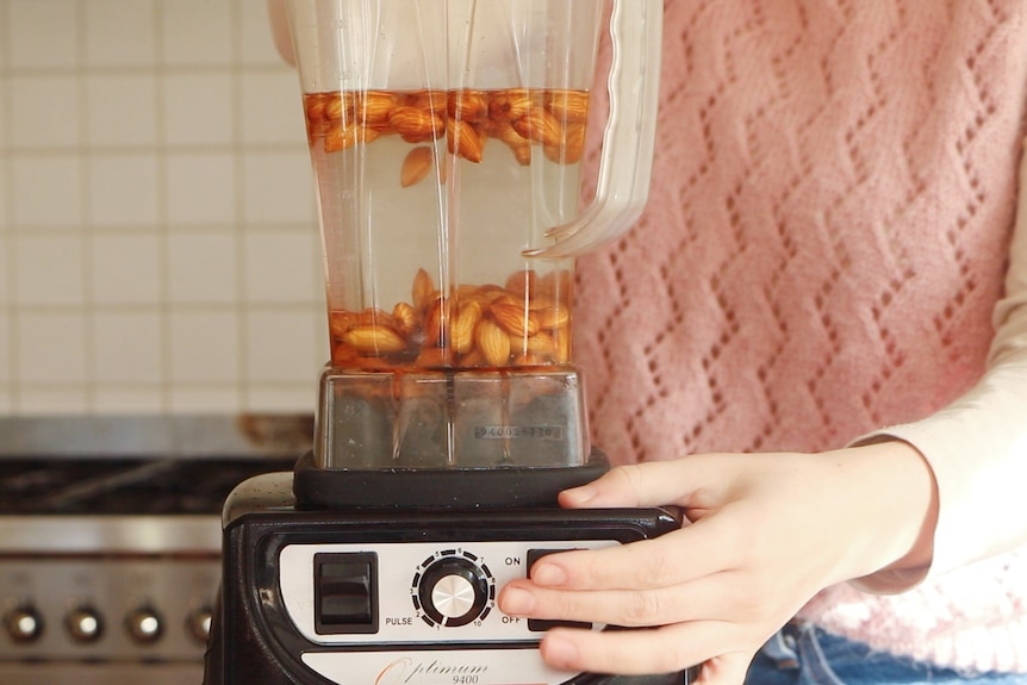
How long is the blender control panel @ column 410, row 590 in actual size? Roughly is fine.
13cm
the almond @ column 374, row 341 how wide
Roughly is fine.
1cm
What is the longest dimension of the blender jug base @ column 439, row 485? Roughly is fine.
12cm
